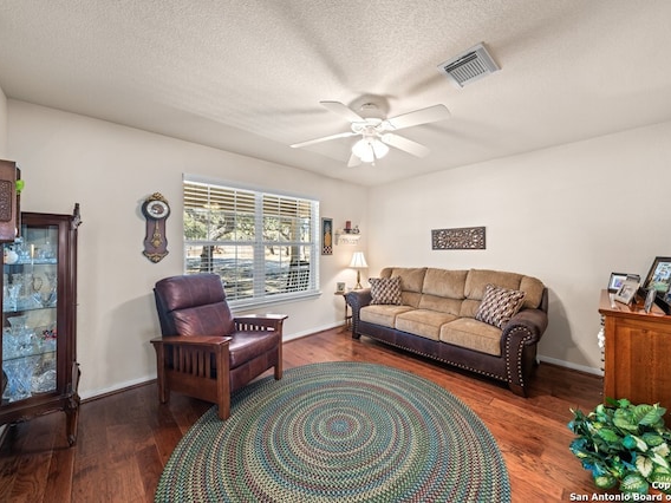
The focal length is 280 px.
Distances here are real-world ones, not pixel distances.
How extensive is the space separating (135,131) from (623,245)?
4.82 m

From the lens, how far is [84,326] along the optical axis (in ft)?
8.41

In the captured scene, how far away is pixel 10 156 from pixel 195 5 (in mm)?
2080

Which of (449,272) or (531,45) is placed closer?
(531,45)

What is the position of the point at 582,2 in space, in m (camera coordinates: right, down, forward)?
(1.14, -1.15, 1.23)

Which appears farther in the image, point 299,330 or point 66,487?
point 299,330

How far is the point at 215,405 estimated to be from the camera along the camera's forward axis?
2423mm

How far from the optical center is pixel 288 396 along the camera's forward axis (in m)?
2.49

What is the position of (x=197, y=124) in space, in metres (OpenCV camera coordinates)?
(-1.24, -1.16, 2.67)

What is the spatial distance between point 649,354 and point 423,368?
183cm

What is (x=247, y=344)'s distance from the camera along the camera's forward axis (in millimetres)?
2458

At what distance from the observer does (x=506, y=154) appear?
10.7ft

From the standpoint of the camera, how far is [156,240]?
2892mm

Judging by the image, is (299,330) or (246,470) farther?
(299,330)

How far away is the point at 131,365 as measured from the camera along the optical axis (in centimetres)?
279

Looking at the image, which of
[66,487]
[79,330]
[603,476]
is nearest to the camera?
[603,476]

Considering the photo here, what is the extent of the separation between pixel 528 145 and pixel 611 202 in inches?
38.4

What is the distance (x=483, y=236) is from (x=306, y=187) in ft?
8.30

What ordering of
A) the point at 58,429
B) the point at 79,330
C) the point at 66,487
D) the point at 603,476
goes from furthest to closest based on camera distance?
the point at 79,330
the point at 58,429
the point at 66,487
the point at 603,476

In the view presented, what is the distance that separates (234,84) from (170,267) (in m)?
1.94

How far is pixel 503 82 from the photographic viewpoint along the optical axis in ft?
6.01

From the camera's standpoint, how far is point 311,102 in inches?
85.5

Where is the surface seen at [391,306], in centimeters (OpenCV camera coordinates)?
(80, 76, 388)
